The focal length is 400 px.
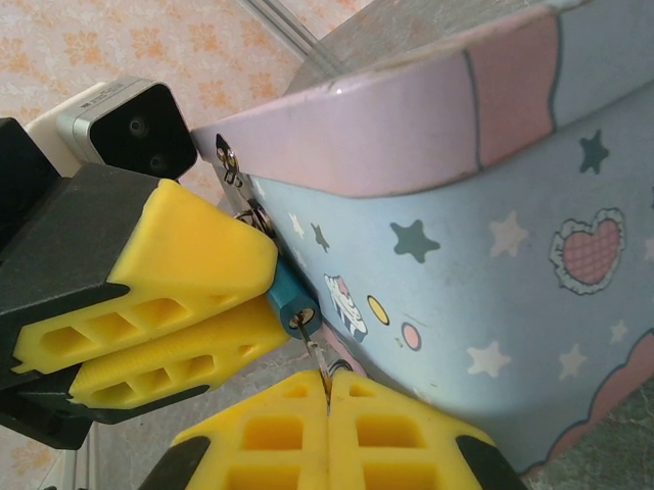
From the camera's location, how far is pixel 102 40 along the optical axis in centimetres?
61.1

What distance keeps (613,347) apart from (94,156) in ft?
0.571

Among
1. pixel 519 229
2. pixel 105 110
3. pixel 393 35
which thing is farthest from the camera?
pixel 393 35

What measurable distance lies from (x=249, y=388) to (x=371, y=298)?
0.805 feet

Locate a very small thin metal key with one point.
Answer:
(320,361)

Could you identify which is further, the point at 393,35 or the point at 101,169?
the point at 393,35

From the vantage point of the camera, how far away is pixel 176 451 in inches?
2.39

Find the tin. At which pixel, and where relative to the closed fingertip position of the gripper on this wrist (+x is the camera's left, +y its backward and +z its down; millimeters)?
(491, 214), offset (-23, 35, -39)

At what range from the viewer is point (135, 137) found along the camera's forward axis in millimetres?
161

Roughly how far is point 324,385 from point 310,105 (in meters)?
0.055

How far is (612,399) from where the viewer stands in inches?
3.25

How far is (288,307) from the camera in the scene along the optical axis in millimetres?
106

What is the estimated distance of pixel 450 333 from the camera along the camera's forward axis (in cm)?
6.8

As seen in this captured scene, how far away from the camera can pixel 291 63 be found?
0.774 meters

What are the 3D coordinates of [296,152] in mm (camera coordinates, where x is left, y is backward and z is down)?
(6, -73, -16)

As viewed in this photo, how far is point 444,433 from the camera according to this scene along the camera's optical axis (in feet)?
0.214

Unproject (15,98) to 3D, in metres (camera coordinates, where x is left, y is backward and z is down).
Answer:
(0.447, -0.561, -0.203)

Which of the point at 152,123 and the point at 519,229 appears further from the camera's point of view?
the point at 152,123

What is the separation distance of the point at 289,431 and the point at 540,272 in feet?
0.170
